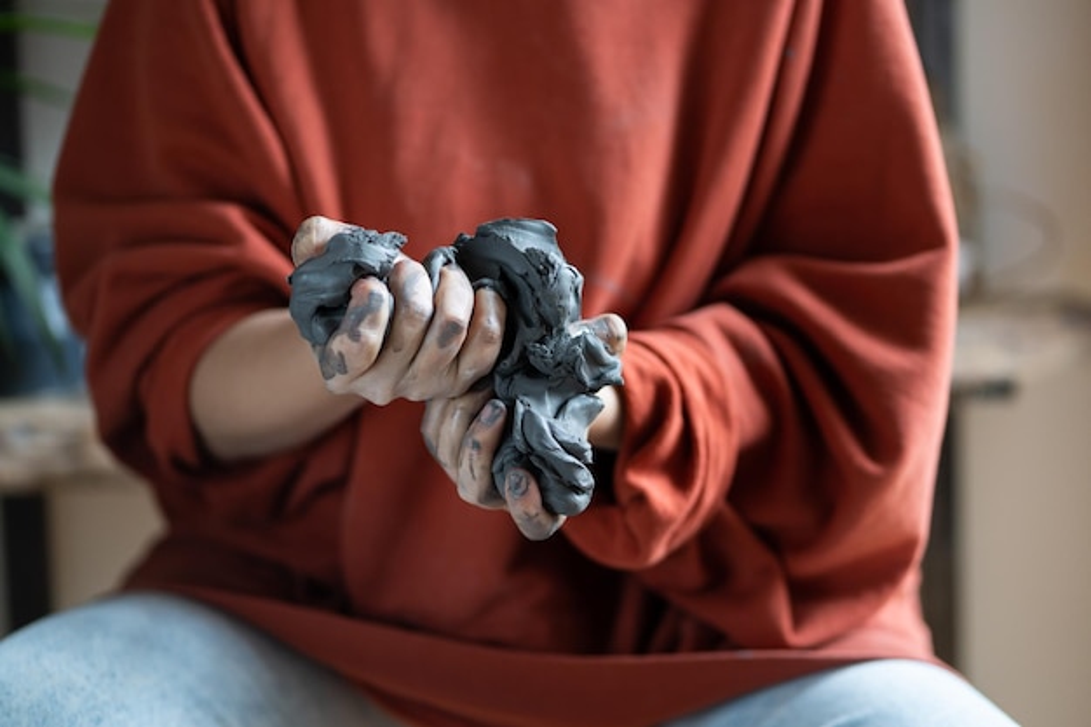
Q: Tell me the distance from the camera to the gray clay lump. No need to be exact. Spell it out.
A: Eighty-four centimetres.
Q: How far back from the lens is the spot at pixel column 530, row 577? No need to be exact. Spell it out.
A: One hundred seven centimetres.
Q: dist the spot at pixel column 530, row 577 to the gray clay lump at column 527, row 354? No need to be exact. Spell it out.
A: Twenty-six centimetres.
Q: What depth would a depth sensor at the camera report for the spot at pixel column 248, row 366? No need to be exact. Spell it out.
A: One hundred three centimetres.
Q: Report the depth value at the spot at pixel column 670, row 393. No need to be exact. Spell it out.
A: Ninety-six centimetres.
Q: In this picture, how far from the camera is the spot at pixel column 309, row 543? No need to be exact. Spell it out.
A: One hundred twelve centimetres.
